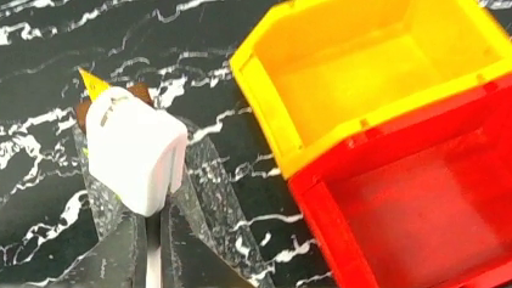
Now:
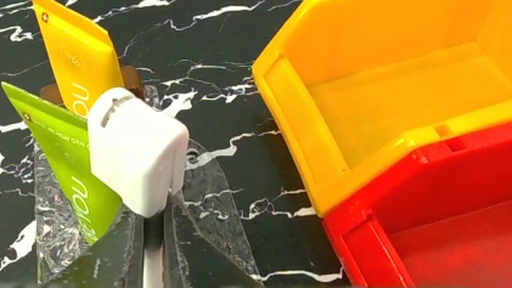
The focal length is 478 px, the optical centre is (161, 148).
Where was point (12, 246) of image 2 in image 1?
[62, 215]
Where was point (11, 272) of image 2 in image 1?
[66, 235]
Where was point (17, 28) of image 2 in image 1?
[26, 26]
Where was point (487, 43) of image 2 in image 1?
[409, 24]
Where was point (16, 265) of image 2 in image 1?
[69, 230]
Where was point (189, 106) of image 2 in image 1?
[181, 91]
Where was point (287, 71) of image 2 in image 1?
[257, 66]
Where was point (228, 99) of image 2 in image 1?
[211, 83]
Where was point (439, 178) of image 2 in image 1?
[363, 152]
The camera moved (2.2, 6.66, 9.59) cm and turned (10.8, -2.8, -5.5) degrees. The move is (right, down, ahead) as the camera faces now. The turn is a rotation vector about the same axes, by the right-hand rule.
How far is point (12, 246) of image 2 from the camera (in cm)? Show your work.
In image 1: (62, 215)
Lens distortion: small
Without the rotation = (62, 215) rotated by (-10.8, 2.8, 5.5) degrees = (72, 300)
Disparity in x = 72 - 12 = 60 px
Pixels from centre = 72 - 161 = -89 px
Depth = (focal length · move right - pixels from centre · move ahead) / disparity = (478 · 2.2 - (-89) · 9.59) / 60 = (1051.6 - (-853.51)) / 60 = 1905.11 / 60 = 31.8 cm
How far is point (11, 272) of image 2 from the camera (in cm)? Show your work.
In image 1: (66, 235)
Lens distortion: small
Without the rotation = (66, 235) rotated by (-10.8, 2.8, 5.5) degrees = (73, 322)
Disparity in x = 73 - 11 = 62 px
Pixels from centre = 73 - 161 = -88 px
Depth = (focal length · move right - pixels from centre · move ahead) / disparity = (478 · 2.2 - (-88) · 9.59) / 62 = (1051.6 - (-843.92)) / 62 = 1895.52 / 62 = 30.6 cm
